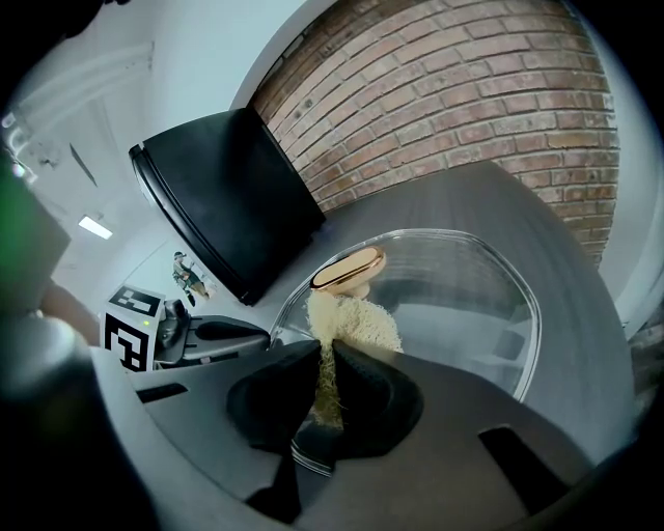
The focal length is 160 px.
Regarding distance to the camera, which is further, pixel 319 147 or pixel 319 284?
pixel 319 147

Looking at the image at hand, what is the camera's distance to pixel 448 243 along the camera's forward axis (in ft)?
0.589

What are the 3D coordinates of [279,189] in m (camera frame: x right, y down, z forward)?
(-0.147, -0.209, 0.420)

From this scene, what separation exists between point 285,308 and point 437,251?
0.825ft

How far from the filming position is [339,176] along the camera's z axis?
621 millimetres

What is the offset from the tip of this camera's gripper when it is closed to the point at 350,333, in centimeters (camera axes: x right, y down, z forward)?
(2.2, 0.0, 0.2)

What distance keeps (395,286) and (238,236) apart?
35.2 centimetres

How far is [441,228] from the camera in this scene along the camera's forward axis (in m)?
0.210

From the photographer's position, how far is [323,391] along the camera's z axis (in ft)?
0.319

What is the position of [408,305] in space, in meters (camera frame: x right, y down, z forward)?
(0.081, 0.046, 0.150)

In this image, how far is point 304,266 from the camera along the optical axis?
381 millimetres

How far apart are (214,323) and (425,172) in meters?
0.674

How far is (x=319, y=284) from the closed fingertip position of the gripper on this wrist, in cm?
4.5

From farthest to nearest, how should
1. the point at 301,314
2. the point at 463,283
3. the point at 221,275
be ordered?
the point at 221,275
the point at 301,314
the point at 463,283

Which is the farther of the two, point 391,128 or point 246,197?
point 391,128

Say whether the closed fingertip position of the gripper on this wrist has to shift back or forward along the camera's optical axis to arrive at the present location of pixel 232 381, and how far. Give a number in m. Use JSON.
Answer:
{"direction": "back", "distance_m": 0.062}

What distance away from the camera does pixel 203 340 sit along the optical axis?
13.5 cm

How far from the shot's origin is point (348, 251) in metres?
0.296

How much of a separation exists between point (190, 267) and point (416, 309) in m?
3.959

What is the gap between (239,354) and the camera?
146 mm

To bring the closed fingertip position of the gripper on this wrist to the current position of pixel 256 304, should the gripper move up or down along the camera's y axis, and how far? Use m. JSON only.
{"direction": "down", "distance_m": 0.053}

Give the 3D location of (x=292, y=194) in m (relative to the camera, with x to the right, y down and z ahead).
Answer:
(-0.116, -0.204, 0.449)

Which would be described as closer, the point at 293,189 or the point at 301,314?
the point at 301,314

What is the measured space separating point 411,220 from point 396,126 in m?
0.378

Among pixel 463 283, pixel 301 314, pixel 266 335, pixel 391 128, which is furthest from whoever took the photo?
pixel 391 128

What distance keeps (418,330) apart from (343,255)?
197 millimetres

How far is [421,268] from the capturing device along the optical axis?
17.7 centimetres
